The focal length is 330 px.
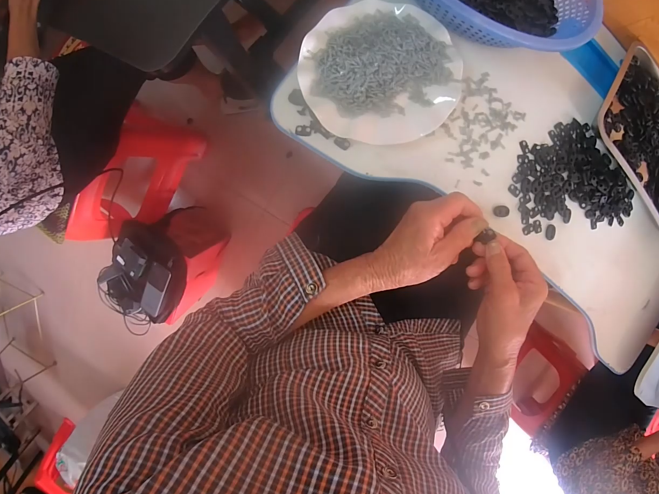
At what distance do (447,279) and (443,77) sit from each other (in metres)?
0.273

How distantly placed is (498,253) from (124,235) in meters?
0.807

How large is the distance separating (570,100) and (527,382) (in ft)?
4.040

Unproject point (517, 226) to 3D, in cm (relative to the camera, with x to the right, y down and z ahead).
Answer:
(25.0, -3.1, 39.3)

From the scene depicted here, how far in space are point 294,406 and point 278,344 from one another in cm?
11.9

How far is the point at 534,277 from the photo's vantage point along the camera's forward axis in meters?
0.293

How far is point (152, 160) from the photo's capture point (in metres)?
0.941

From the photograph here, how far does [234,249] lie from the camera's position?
3.550 feet

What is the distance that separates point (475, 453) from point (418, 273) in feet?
0.825

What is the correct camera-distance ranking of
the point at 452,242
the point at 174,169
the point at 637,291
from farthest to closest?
the point at 174,169
the point at 637,291
the point at 452,242

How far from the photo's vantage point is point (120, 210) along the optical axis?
0.908m

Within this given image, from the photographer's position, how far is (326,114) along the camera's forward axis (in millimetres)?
351

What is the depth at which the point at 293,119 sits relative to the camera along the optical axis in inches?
14.65

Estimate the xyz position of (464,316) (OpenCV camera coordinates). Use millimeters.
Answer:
(191, 99, 436)

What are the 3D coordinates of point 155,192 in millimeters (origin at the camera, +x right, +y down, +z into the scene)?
(-511, -166, 863)

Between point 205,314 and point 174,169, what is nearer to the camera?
point 205,314

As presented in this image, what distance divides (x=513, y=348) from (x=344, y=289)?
7.50 inches

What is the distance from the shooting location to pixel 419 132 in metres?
0.352

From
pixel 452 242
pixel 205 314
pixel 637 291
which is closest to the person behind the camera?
pixel 452 242

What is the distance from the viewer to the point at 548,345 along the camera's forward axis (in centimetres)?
96.0

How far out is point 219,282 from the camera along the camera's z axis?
1.088 m

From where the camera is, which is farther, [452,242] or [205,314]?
[205,314]
